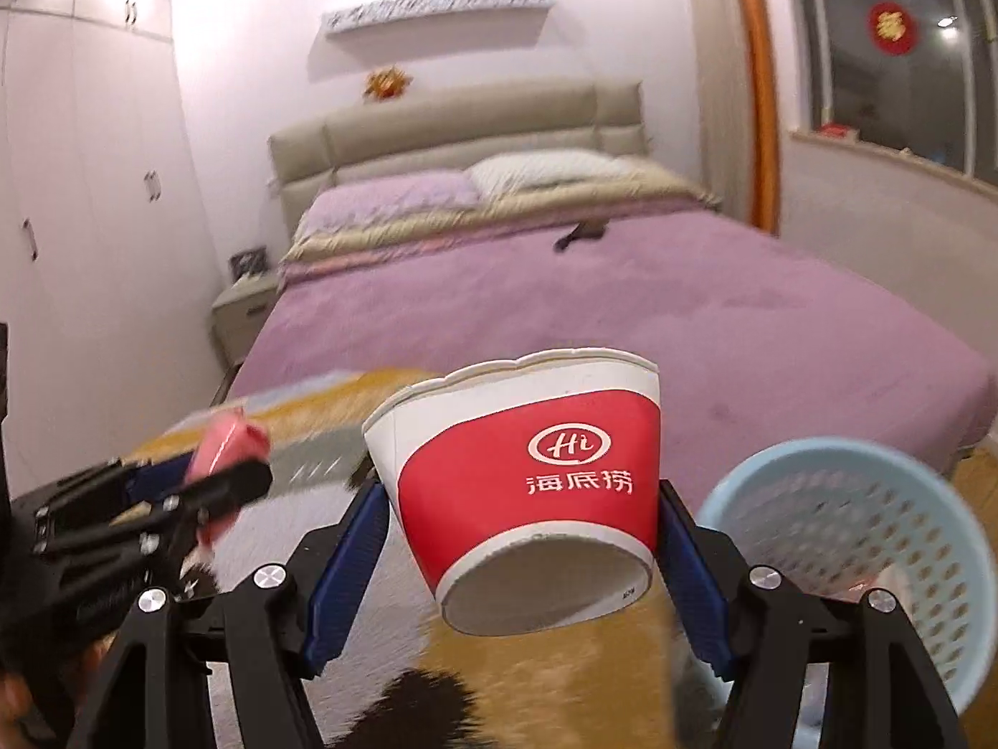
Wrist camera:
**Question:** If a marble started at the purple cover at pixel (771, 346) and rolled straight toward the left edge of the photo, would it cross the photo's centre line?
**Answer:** yes

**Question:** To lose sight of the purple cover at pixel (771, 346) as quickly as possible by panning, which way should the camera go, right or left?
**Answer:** left

